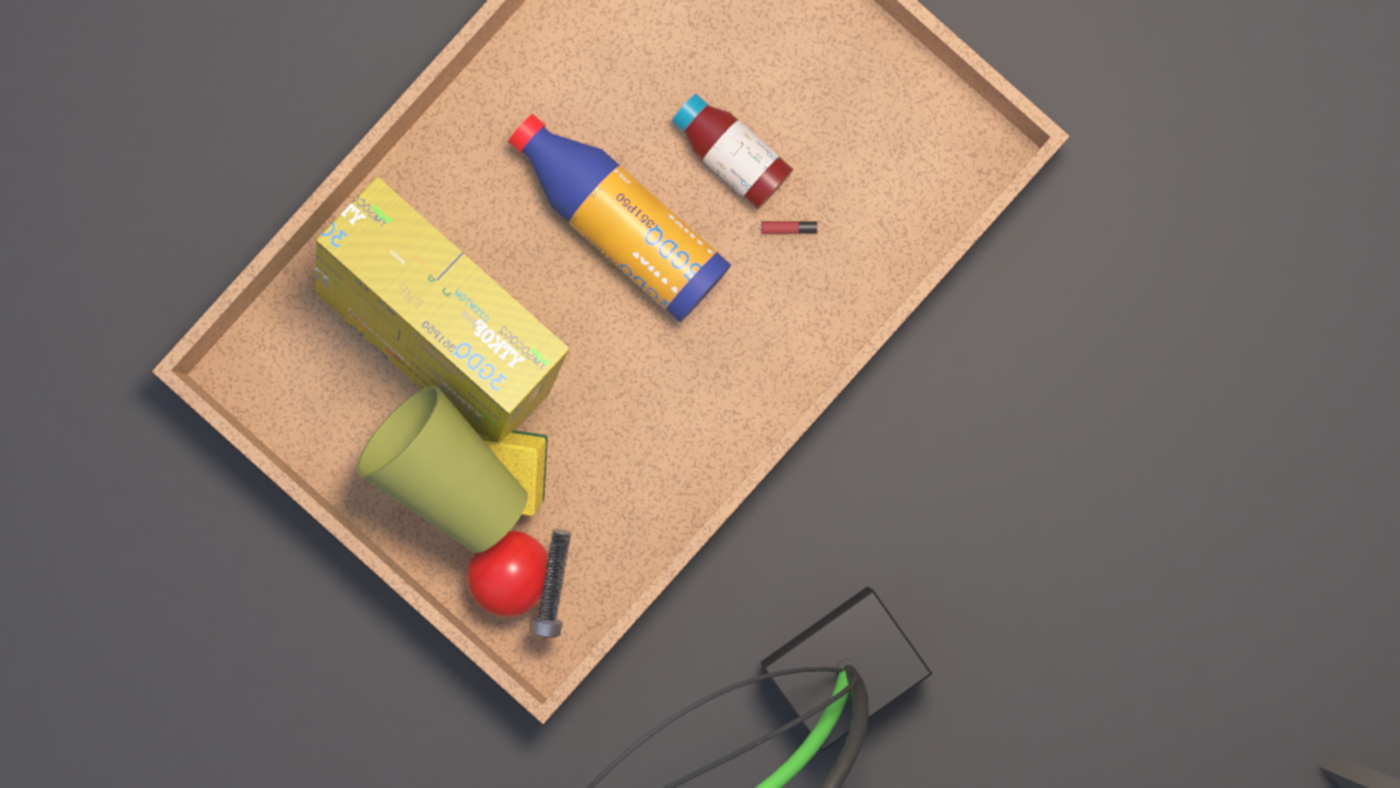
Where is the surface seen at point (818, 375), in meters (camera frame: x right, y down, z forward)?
(0.093, -0.015, 2.296)

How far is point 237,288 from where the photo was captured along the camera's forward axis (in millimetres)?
2227

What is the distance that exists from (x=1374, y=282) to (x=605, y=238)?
0.61m

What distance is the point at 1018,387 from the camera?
2.30 m

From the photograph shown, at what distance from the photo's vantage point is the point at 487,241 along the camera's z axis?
2.30 meters

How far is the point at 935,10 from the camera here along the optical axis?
7.579 ft

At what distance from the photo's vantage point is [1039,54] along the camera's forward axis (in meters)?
2.31

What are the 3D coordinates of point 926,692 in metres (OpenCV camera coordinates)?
(0.177, 0.234, 2.289)

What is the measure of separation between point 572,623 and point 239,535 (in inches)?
10.65

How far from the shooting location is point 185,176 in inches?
90.79

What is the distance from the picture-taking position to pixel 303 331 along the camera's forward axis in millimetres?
2298

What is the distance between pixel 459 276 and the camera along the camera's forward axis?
6.976ft

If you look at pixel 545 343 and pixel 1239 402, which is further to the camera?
pixel 1239 402

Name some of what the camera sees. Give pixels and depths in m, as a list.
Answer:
- box (435,312): 2.119 m

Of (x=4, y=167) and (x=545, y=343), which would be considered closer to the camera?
(x=545, y=343)

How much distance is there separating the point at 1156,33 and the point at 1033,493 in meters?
0.38

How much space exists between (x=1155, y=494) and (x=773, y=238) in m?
0.36
